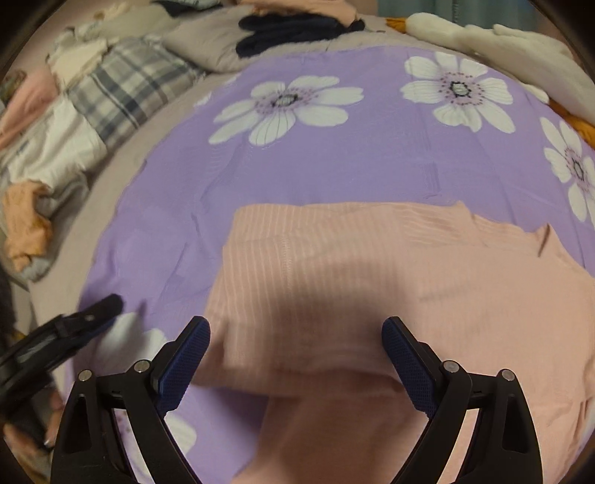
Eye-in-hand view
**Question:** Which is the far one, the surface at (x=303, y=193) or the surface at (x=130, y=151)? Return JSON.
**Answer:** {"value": "surface at (x=130, y=151)"}

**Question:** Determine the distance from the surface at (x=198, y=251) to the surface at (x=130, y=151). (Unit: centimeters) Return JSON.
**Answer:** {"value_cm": 38.2}

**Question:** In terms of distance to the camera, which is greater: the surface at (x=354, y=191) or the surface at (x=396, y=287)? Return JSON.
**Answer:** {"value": "surface at (x=354, y=191)"}

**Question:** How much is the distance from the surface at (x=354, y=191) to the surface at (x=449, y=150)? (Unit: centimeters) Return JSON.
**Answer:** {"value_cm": 15.0}

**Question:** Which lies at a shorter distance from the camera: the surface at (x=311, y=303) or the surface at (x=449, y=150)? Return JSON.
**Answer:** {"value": "surface at (x=311, y=303)"}

